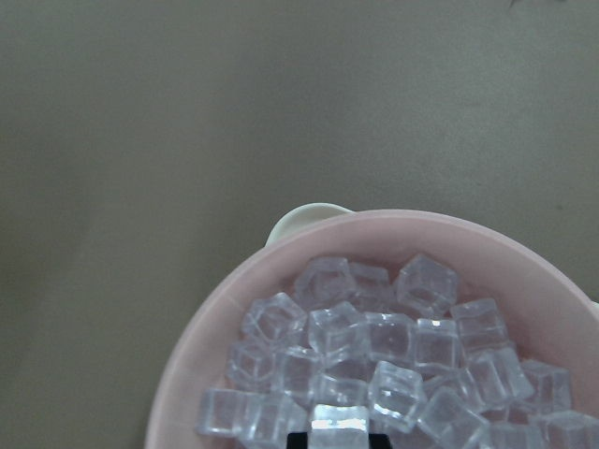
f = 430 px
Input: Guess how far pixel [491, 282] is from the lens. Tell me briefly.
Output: Pixel [491, 282] lies at roughly 0.195 m from the camera.
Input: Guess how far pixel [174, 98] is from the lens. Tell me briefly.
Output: Pixel [174, 98] lies at roughly 0.300 m from the camera.
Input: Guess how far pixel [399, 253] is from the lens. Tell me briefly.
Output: Pixel [399, 253] lies at roughly 0.201 m from the camera.
